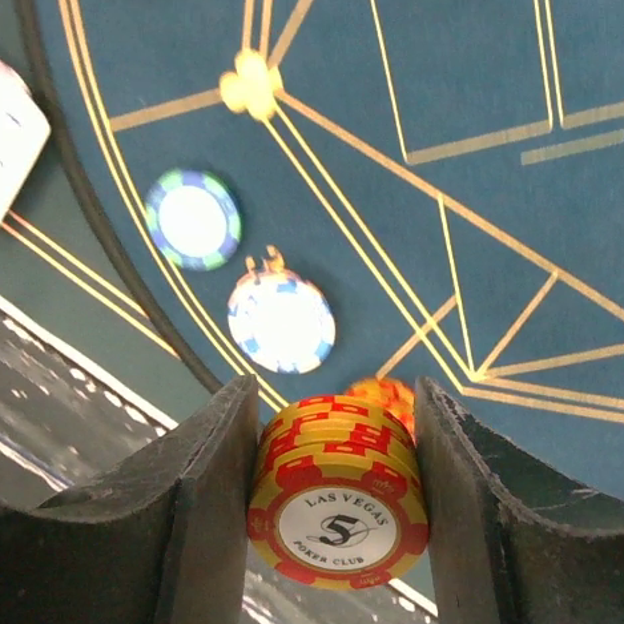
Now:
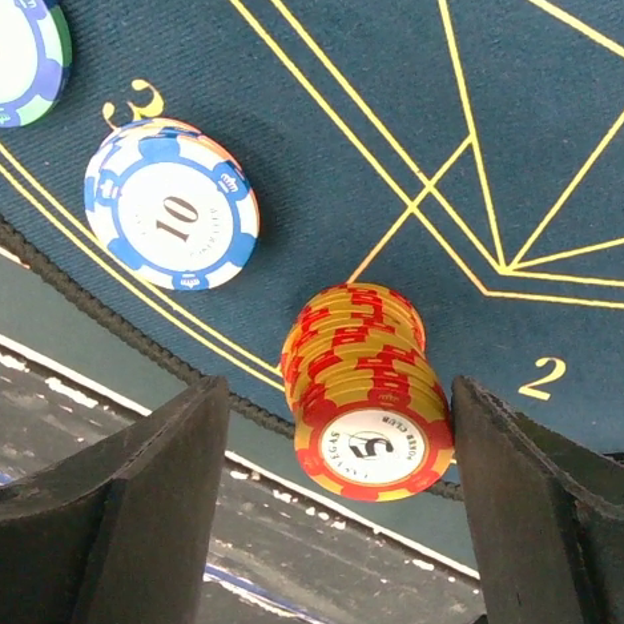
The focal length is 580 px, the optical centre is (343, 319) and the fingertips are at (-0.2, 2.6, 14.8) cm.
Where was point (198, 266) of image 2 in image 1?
[295, 358]
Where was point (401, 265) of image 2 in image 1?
[411, 369]
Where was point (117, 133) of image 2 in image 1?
[252, 275]
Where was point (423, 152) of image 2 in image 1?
[430, 303]
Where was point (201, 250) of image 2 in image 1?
[298, 348]
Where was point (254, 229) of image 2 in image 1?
[332, 339]
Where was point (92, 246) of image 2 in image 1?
[220, 342]
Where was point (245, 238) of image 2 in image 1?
[324, 344]
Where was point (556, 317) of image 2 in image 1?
[506, 411]
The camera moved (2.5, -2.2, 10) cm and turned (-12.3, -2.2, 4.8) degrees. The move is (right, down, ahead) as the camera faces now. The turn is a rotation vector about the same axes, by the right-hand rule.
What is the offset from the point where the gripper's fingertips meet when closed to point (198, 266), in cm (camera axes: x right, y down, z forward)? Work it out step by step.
In image 1: (295, 358)
Lens distortion: small
With the camera's turn undone = (295, 358) rotated by (12.3, 2.2, -4.8) degrees = (315, 236)
Disparity in x = 315 − 198 = 117 px
Pixels from centre = 315 − 343 = -28 px
Depth = (focal length × move right − pixels from centre × move ahead) / disparity = (580 × 2.5 − (-28) × 10) / 117 = (1450 − (-280)) / 117 = 1730 / 117 = 14.8 cm
Right of the camera = (x − centre x) × depth / focal length = (198 − 343) × 14.8 / 580 = -3.7 cm
Down from the camera = (y − centre y) × depth / focal length = (266 − 319) × 14.8 / 580 = -1.4 cm
Offset = (right, down, depth) − fingertips = (-3.7, -1.4, 14.8) − (-0.2, 2.6, 14.8) = (-3.5, -4.0, 0.0) cm
If I closed now, would that point be between the fingertips? no
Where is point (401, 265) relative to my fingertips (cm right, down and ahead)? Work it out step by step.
In image 1: (411, 369)
Lens distortion: small
With the camera's turn undone = (411, 369) rotated by (12.3, 2.2, -4.8) degrees = (433, 237)
Disparity in x = 433 − 401 = 32 px
Pixels from centre = 433 − 343 = 90 px
Depth = (focal length × move right − pixels from centre × move ahead) / disparity = (580 × 2.5 − 90 × 10) / 32 = (1450 − 900) / 32 = 550 / 32 = 17.2 cm
Right of the camera = (x − centre x) × depth / focal length = (401 − 343) × 17.2 / 580 = 1.7 cm
Down from the camera = (y − centre y) × depth / focal length = (265 − 319) × 17.2 / 580 = -1.6 cm
Offset = (right, down, depth) − fingertips = (1.7, -1.6, 17.2) − (-0.2, 2.6, 14.8) = (1.9, -4.2, 2.4) cm
If I closed now, would that point be between the fingertips? no
